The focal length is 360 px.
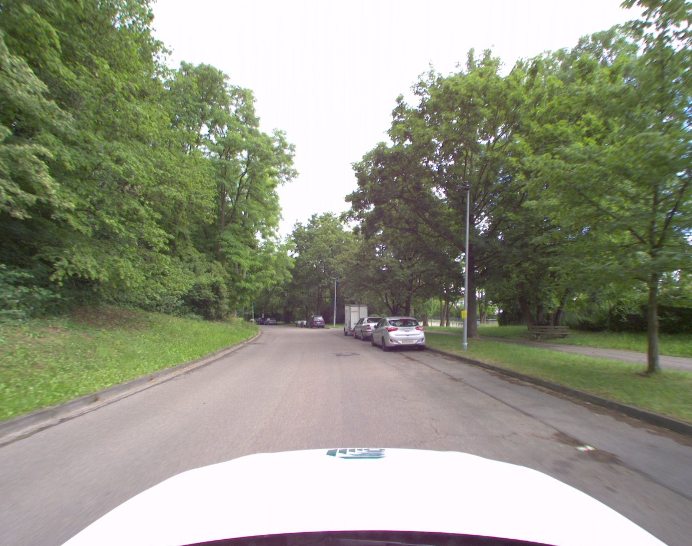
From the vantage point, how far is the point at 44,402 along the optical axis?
213 inches

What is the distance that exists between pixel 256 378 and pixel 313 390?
87.9 inches

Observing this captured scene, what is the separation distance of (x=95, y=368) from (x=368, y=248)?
1897 centimetres

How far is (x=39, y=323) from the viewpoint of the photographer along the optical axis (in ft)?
29.3

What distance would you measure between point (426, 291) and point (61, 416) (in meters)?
21.6

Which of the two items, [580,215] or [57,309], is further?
[57,309]

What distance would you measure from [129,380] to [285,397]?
3558 mm

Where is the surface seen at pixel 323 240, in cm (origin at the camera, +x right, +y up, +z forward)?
(-285, 400, 4704)

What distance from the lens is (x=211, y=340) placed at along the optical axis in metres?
15.5

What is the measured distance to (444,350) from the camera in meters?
13.4

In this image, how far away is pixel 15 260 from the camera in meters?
11.4

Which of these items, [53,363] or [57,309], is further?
[57,309]

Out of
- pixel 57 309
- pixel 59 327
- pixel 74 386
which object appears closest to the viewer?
pixel 74 386

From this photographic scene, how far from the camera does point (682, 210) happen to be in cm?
785

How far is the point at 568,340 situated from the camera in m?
19.1

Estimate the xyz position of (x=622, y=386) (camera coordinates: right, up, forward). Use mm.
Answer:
(4863, -1973, 6095)

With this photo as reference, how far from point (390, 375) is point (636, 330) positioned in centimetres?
1841

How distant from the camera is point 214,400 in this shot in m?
6.52

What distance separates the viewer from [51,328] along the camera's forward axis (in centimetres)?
965

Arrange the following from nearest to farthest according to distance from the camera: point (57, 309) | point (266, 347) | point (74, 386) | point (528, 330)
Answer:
point (74, 386) → point (57, 309) → point (266, 347) → point (528, 330)

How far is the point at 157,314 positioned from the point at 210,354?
6.18 meters

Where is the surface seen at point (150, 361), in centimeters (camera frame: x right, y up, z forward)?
(-539, -241, 979)

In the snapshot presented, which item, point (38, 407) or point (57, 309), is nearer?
point (38, 407)
